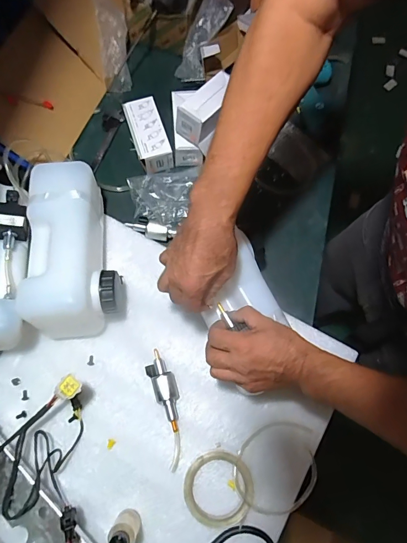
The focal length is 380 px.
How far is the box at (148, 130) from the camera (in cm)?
72.1
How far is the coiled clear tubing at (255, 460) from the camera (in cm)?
55.8
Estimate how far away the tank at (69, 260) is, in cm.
60.0
